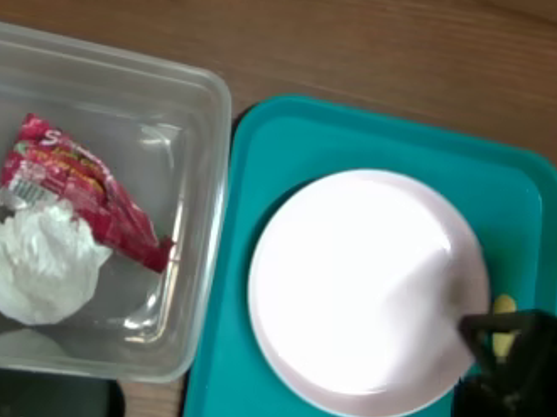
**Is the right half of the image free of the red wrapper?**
yes

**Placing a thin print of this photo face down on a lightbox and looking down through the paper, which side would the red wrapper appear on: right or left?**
right

